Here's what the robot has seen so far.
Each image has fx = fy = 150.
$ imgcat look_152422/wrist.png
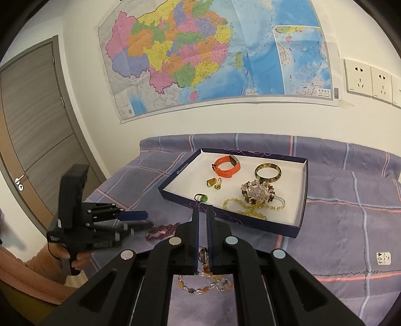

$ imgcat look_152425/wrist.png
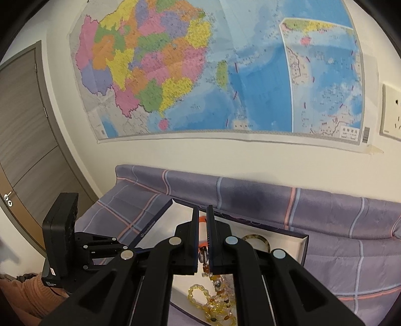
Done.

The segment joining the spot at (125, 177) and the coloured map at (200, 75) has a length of 0.494 meters.
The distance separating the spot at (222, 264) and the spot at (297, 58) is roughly 0.254 meters.
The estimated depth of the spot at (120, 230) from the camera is 0.334 meters.
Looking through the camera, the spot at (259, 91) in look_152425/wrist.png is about 0.204 meters away.
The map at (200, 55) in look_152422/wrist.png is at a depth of 0.349 meters.
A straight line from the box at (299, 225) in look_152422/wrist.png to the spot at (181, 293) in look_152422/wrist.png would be 0.195 meters long.
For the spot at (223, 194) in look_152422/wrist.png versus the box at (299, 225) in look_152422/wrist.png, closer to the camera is the box at (299, 225) in look_152422/wrist.png.
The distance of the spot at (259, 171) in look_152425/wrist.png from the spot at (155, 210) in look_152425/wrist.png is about 0.265 meters.
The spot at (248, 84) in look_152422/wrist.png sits 0.346 meters from the camera.
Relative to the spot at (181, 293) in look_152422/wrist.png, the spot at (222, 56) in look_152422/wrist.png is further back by 0.156 meters.
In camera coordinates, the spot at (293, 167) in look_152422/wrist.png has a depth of 0.314 meters.
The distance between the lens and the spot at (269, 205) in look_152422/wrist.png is 0.259 meters.
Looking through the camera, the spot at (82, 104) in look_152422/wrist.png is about 0.907 meters away.
